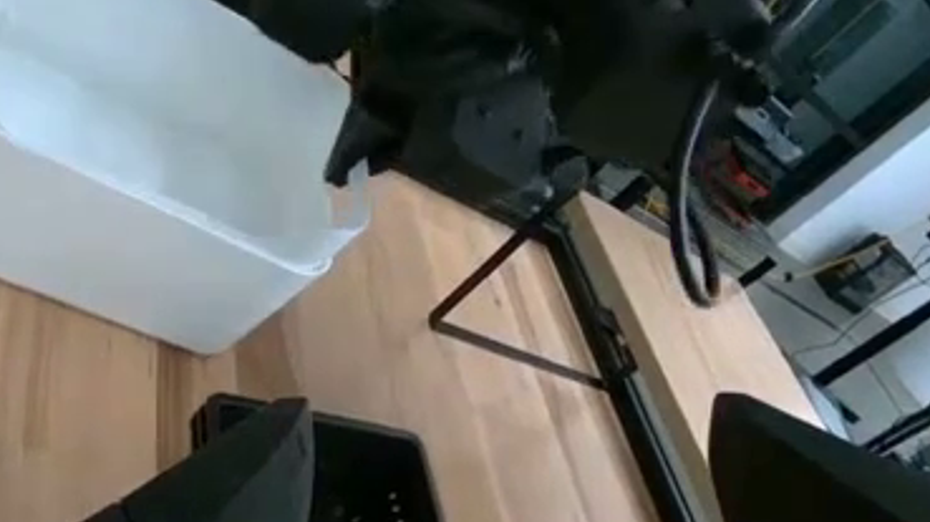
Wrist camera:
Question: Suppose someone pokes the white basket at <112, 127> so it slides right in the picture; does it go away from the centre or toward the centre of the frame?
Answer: Toward the centre.

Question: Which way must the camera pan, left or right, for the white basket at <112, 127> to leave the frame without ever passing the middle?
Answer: Right.

